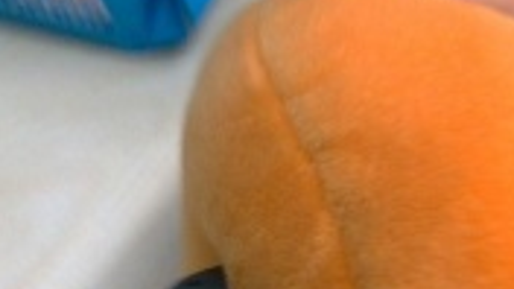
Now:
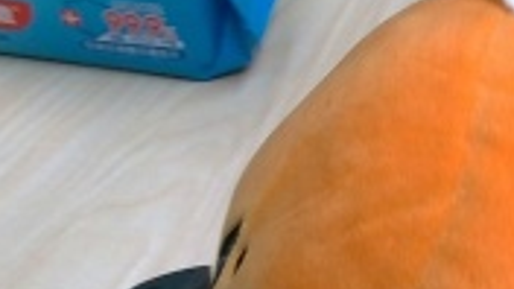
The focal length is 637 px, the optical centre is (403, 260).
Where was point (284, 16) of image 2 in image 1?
out of view
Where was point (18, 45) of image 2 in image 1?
out of view
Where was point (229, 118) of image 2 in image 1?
[155, 99]
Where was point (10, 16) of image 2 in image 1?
out of view
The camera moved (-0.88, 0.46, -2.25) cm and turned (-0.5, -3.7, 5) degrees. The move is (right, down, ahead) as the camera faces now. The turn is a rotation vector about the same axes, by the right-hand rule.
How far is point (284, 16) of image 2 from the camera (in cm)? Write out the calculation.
Match in image 1: out of view, so can't triangulate
Depth ≈ 30.1 cm
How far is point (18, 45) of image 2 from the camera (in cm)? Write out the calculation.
Match in image 1: out of view, so can't triangulate
Depth ≈ 24.5 cm
